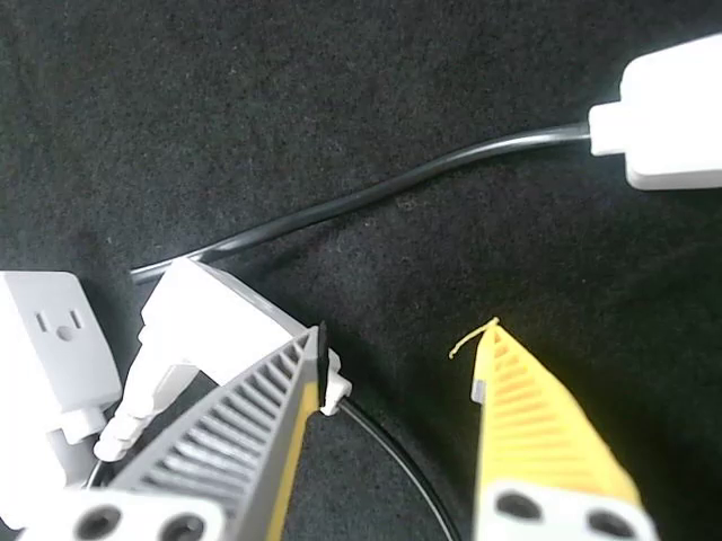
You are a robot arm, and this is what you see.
How far is the spot at column 472, row 266 from me, looking through this camera? Report lengths in centimeters.
=> I'd estimate 14.0 centimetres.
Please report the distance between the lens and the white plug at column 209, row 317. Report lengths in centimeters.
=> That's 14.0 centimetres.
Distance between the spot at column 571, row 86 and the white plug at column 209, row 317 please
Report lengths in centimeters.
=> It comes to 11.6 centimetres.
The spot at column 472, row 266 from the spot at column 430, row 82, distance? Report lengths in centimeters.
=> It's about 5.6 centimetres.
How far is the spot at column 579, row 242 from where the picture was taken? Report lengths in centimeters.
=> I'd estimate 13.2 centimetres.
Which is nearer to the camera, would you say: the spot at column 430, row 82 or the spot at column 568, row 370?
=> The spot at column 568, row 370 is closer to the camera.
The spot at column 615, row 99 — depth? Report lengths in centimeters.
=> Estimated at 13.5 centimetres.
Measure how far the spot at column 568, row 370 and the spot at column 579, row 242 are from each other. Report lengths in centimeters.
=> They're about 3.2 centimetres apart.
